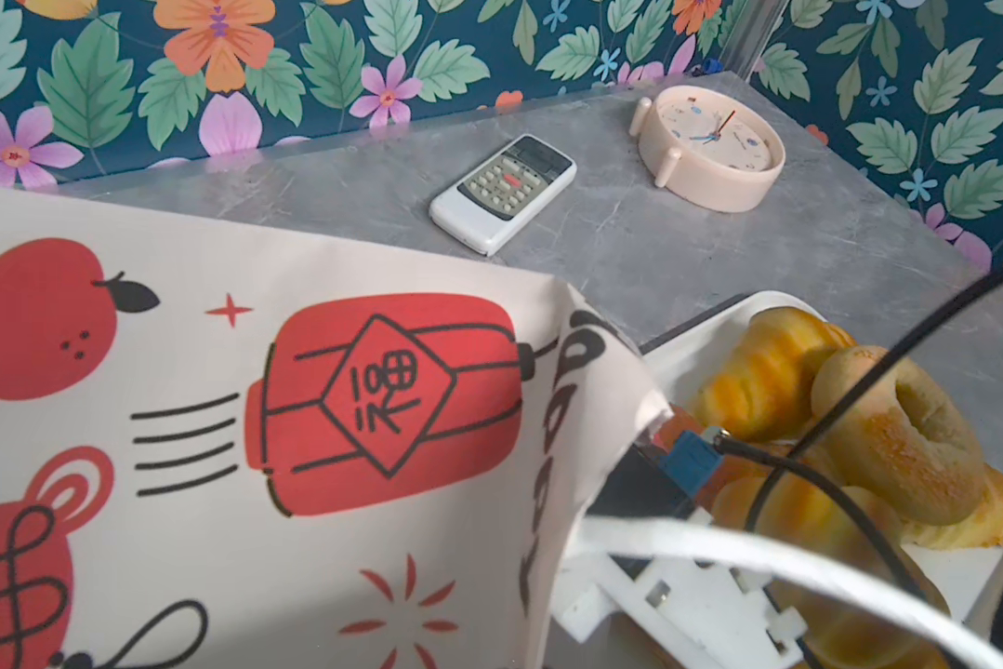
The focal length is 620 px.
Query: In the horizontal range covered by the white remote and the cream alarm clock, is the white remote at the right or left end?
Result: Left
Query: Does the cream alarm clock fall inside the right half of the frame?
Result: Yes
